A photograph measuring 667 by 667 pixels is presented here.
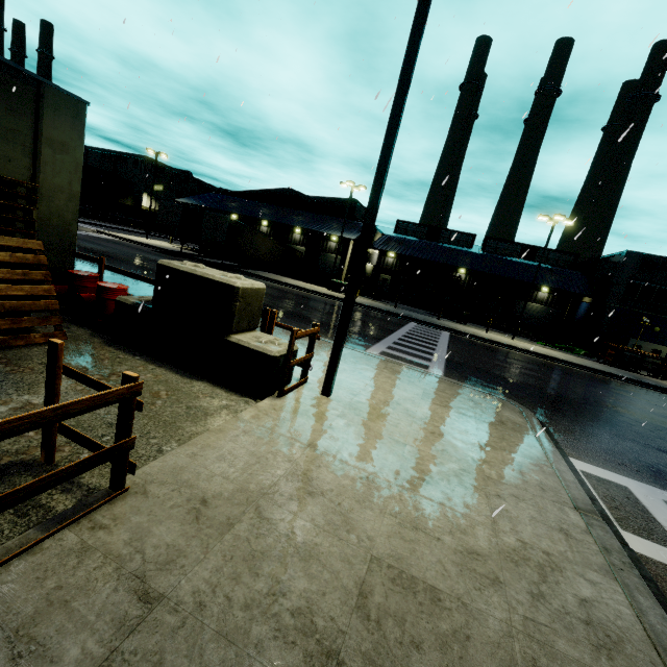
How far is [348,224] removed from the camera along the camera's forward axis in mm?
38656

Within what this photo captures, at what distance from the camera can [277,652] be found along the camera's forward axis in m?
2.22

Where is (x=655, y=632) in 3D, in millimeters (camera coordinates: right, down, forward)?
(2956, 2745, 3066)

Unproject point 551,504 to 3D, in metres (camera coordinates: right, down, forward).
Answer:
(3.13, 2.45, 4.77)

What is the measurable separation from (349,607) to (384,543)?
0.81 m

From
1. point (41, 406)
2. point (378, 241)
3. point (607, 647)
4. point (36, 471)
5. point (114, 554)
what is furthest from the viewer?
point (378, 241)

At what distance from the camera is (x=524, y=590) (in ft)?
10.5

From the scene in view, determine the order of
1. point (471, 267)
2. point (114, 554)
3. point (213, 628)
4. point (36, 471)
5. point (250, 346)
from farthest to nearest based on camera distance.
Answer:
1. point (471, 267)
2. point (250, 346)
3. point (36, 471)
4. point (114, 554)
5. point (213, 628)

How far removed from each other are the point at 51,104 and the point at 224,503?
32.0 feet

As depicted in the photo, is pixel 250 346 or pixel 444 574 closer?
pixel 444 574

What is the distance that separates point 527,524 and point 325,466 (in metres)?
2.64

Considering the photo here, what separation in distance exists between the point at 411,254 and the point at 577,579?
37.6 m

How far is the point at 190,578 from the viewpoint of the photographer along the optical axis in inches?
101

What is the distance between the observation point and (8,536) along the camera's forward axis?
2.68m

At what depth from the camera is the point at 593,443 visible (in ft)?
28.0

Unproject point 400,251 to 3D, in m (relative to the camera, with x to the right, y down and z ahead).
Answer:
(7.92, -9.64, 39.28)

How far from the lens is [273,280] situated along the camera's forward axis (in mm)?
29234

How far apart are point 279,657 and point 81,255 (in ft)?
33.1

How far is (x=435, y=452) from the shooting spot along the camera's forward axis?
5.45 metres

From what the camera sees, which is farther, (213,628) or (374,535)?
(374,535)

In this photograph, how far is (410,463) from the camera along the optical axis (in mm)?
4953

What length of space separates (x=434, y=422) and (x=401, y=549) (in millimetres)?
3618

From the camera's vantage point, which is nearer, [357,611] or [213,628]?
[213,628]
